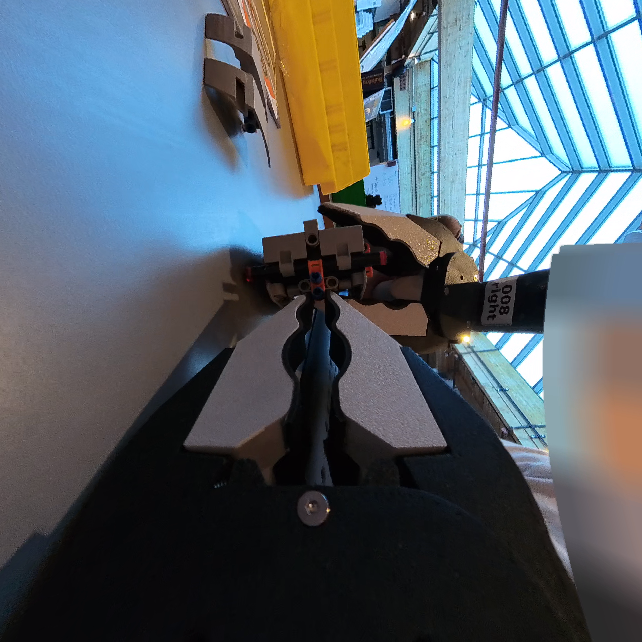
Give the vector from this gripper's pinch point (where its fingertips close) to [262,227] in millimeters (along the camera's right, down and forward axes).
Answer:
(-42, -53, 43)

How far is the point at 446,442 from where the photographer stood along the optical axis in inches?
2.56

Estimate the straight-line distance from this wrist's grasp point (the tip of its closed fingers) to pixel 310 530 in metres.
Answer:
0.12

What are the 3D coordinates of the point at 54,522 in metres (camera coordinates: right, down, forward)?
(-0.050, 0.038, 0.051)

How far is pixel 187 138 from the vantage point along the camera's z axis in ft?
0.37

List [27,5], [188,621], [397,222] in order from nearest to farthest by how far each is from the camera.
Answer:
[188,621]
[27,5]
[397,222]

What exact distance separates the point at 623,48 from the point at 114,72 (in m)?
6.63

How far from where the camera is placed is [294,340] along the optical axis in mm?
101

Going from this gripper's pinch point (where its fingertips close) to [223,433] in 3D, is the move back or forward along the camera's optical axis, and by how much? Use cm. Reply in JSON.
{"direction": "back", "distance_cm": 8.5}

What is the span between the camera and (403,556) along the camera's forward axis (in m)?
0.04

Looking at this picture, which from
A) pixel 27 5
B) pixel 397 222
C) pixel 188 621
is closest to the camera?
pixel 188 621

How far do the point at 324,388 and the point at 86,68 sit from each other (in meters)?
0.23

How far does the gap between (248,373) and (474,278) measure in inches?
8.63

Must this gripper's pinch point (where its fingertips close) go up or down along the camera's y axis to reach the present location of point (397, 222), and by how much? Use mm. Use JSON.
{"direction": "up", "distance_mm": 53}

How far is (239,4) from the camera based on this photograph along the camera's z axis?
0.674 feet

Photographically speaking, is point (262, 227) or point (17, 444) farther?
point (262, 227)

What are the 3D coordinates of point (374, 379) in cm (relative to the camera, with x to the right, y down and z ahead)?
(1.6, 1.8, 8.3)

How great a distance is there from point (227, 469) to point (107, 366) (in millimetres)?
38

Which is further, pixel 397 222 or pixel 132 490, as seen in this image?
pixel 397 222

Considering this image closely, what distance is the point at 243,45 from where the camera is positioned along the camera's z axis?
154mm

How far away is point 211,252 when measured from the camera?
0.12 m

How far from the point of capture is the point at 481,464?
6.1 cm

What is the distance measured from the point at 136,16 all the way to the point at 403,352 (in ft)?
0.48

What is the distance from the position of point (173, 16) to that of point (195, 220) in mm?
90

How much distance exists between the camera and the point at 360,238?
14.8cm

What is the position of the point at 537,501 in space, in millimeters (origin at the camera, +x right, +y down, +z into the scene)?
(233, 194, 290)

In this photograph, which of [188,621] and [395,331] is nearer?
[188,621]
